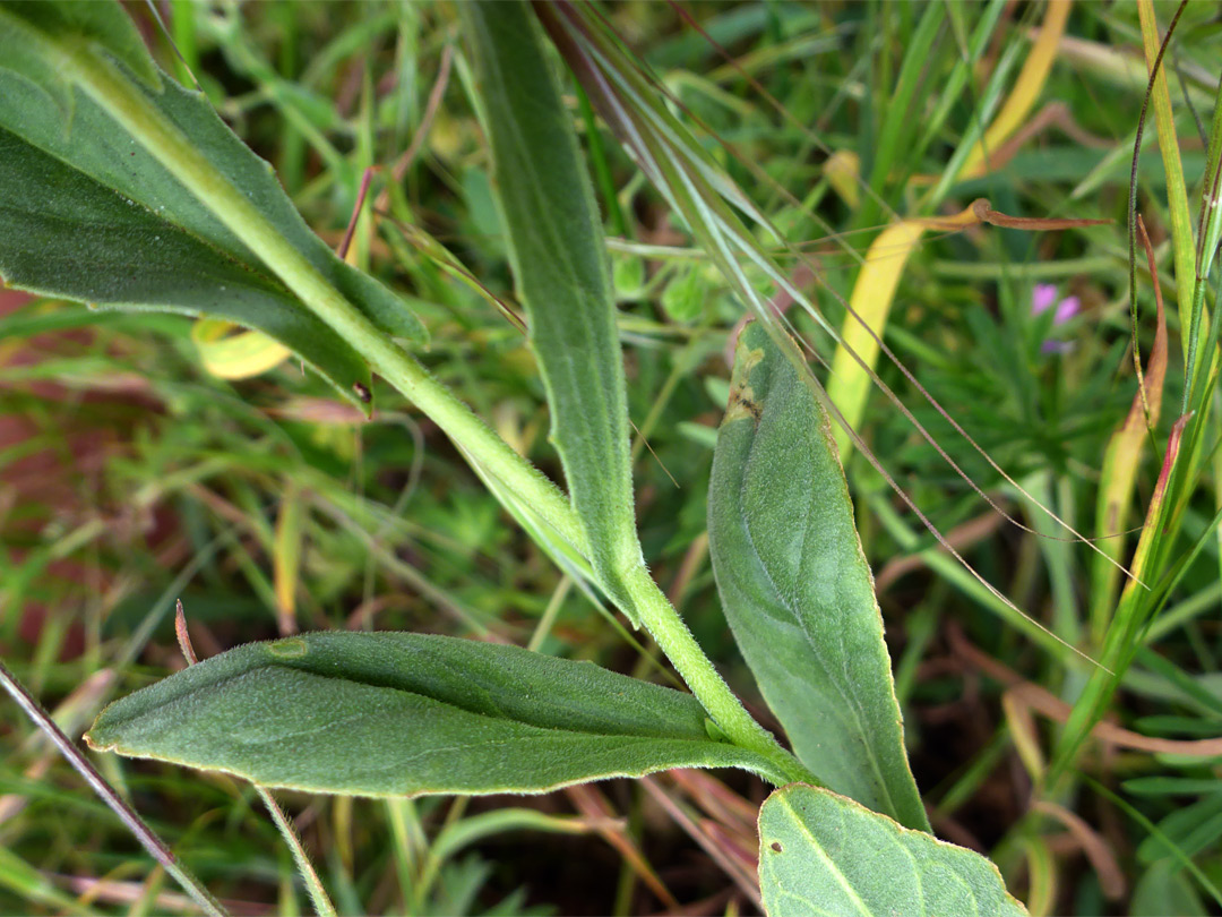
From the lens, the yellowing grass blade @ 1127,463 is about 5.5 inches away.
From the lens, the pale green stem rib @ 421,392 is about 4.3 inches away.
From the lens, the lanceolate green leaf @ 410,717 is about 4.1 inches away.
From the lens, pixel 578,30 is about 3.9 inches away.
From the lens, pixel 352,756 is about 3.9 inches away.
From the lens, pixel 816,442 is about 4.5 inches away.
